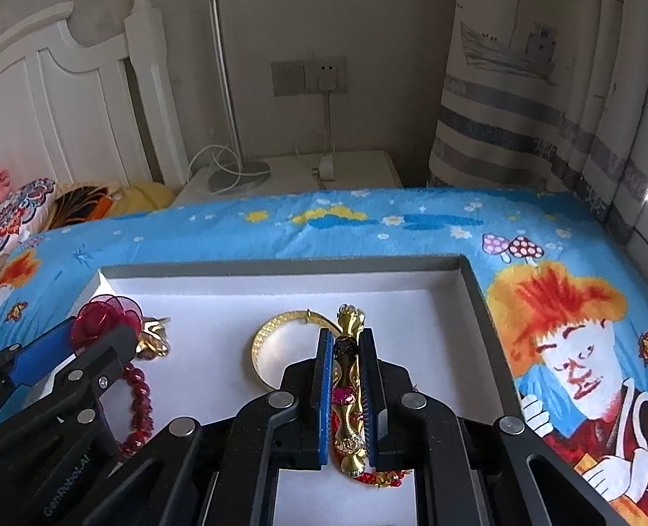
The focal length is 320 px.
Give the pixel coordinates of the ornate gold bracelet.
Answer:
[348,334]

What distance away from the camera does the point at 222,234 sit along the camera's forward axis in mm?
280

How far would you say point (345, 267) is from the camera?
0.208m

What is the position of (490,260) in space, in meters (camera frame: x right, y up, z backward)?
(0.136, 0.002, -0.234)

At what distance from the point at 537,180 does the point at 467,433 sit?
517 millimetres

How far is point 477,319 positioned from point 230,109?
2.191ft

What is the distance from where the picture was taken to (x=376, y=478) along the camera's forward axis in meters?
0.123

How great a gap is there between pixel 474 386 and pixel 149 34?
33.39 inches

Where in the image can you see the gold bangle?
[265, 349]

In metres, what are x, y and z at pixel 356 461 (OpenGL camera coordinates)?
(0.014, -0.092, -0.126)

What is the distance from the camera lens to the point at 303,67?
2.102ft

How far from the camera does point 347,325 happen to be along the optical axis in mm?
130

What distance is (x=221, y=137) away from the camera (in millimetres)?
751

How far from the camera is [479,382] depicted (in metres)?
0.154

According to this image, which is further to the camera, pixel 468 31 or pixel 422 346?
pixel 468 31

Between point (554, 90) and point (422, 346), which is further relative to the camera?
point (554, 90)

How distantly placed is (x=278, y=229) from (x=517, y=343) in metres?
0.214

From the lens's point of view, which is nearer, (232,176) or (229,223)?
(229,223)

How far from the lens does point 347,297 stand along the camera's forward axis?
0.711 feet
